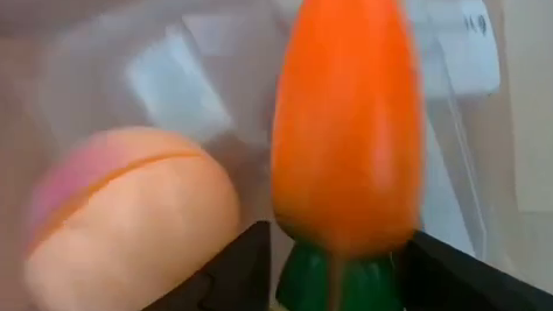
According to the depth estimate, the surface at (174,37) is 0.151 metres from the camera.
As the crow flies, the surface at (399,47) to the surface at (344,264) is 0.049 metres.
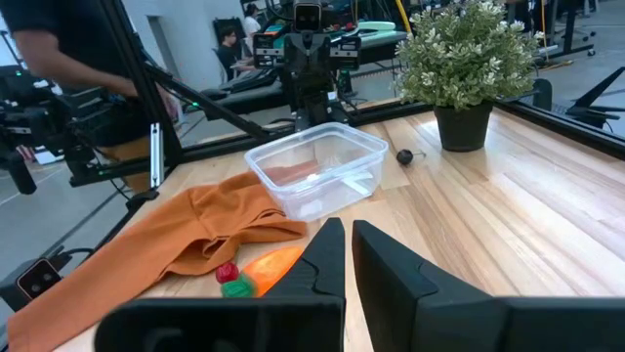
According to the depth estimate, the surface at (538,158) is 0.443 metres from the camera.
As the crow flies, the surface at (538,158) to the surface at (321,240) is 0.479 metres.
